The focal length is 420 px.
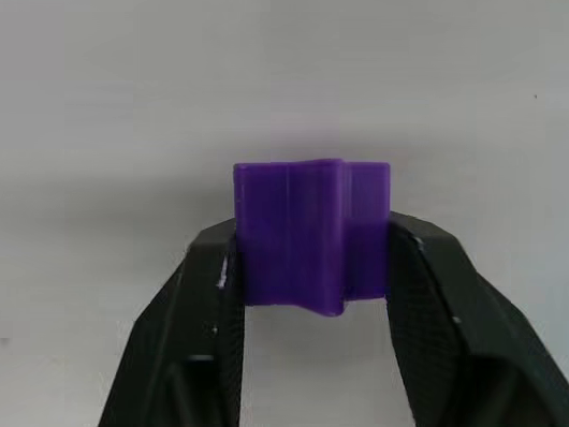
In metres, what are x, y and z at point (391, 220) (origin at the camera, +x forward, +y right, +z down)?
(0.087, 0.022, 0.001)

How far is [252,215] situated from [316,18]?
56mm

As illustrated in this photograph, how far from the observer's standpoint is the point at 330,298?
0.079 metres

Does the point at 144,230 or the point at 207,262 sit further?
the point at 144,230

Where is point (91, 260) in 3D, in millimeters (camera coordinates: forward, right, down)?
(99, -46, 11)

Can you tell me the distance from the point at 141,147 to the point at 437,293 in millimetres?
73

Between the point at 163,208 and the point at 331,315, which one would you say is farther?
the point at 163,208

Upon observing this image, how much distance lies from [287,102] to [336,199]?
0.121 ft

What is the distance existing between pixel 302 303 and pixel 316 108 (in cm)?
4.9

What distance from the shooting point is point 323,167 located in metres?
0.078

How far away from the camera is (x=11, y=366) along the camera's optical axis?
0.317 feet

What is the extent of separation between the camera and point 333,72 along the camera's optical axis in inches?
4.14

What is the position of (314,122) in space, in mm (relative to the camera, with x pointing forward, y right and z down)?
(104, 7, -23)

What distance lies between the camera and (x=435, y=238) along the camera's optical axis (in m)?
0.076

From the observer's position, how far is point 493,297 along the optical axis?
0.212 ft

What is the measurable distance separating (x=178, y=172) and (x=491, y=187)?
3.10 inches

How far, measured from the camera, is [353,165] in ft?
0.276

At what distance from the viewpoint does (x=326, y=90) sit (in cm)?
10.5

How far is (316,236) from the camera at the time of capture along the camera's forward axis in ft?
0.259

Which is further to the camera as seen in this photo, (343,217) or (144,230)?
(144,230)
